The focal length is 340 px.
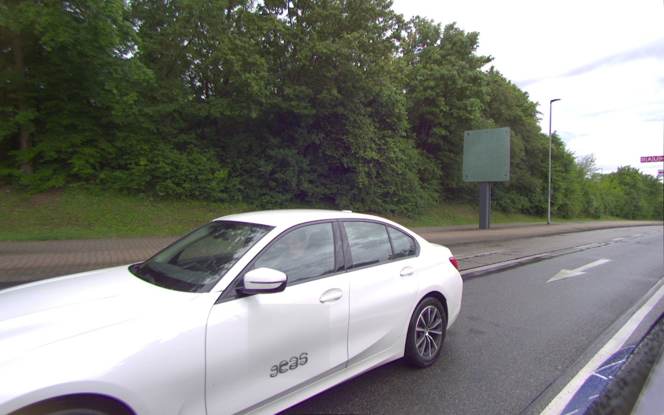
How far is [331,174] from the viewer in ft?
66.5

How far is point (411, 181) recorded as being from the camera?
77.1ft

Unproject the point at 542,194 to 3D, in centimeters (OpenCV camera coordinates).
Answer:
(2344, -91, 3751)

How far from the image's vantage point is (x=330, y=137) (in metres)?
18.3

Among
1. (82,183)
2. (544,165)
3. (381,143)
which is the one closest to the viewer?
(82,183)

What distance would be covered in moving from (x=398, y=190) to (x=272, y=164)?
9560 mm

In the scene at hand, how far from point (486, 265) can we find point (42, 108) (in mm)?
17698

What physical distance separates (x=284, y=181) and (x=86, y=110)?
29.8 ft

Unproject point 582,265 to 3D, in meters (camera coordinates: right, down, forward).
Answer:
(6.64, 1.56, 8.92)

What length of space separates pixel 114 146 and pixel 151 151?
4.98 ft

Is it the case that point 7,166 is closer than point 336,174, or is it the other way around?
point 7,166

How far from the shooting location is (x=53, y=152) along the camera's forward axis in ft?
51.1

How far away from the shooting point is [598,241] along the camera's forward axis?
52.1 ft

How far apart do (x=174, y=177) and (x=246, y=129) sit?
22.7 ft

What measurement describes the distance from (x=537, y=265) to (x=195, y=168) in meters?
13.5

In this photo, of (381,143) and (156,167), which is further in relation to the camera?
(381,143)

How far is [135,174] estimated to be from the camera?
14.6 metres

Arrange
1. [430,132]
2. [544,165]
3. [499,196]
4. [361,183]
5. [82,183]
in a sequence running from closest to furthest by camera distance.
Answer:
[82,183]
[361,183]
[430,132]
[499,196]
[544,165]

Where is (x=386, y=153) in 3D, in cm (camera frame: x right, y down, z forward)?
(318, -263, 1854)

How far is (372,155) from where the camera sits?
18073 millimetres

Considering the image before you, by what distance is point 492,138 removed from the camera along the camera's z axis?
830 inches

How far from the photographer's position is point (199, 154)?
15.8 m

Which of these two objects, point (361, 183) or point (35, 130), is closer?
point (35, 130)
